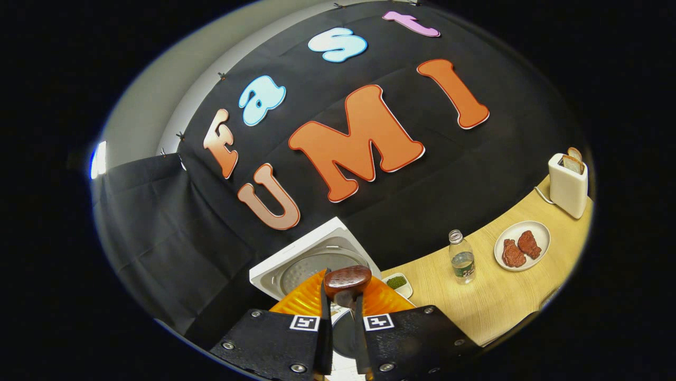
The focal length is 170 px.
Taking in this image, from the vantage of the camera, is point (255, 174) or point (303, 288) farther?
point (255, 174)

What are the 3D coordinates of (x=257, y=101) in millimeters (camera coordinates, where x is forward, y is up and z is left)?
(515, 413, 327)

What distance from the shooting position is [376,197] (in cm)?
55.3

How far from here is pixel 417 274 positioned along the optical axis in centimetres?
50.0

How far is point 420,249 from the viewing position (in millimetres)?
592

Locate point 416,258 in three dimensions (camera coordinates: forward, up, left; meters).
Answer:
(0.610, -0.303, -0.316)

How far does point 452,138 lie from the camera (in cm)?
42.5

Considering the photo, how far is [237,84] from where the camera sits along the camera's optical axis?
0.502m

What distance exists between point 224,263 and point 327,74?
3.245ft

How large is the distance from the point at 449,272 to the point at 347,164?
1.720 feet

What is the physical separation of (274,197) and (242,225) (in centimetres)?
34.4

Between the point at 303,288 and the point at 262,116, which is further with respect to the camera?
the point at 262,116

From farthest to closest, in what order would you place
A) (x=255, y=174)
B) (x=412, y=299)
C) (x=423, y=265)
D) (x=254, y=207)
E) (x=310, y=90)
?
(x=254, y=207)
(x=255, y=174)
(x=423, y=265)
(x=310, y=90)
(x=412, y=299)

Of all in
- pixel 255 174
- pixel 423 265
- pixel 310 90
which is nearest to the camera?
pixel 310 90

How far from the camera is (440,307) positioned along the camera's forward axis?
11.98 inches

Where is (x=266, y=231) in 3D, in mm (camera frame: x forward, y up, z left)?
(778, -212, 369)

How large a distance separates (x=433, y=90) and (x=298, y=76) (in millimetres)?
459

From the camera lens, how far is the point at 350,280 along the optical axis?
3.67 inches

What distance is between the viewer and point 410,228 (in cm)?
57.0

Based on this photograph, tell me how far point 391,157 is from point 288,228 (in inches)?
21.06

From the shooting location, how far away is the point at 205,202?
0.766 m

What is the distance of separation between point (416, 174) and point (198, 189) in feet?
3.709
